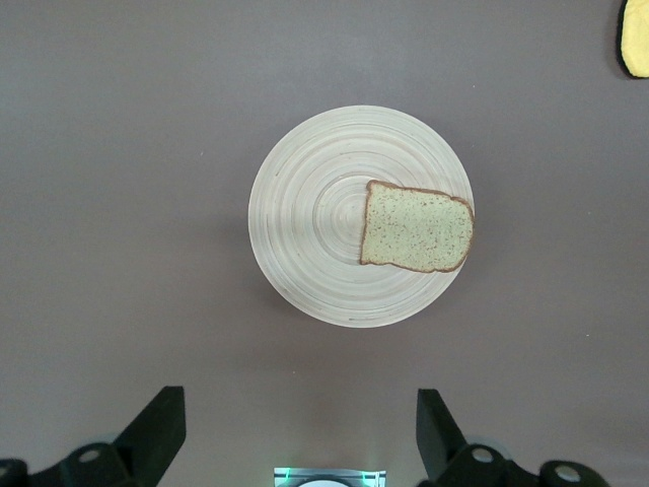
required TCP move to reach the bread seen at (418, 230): 5.1 inches to the right, then 2.1 inches up, then 14.1 inches forward
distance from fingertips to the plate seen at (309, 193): 15.6 inches
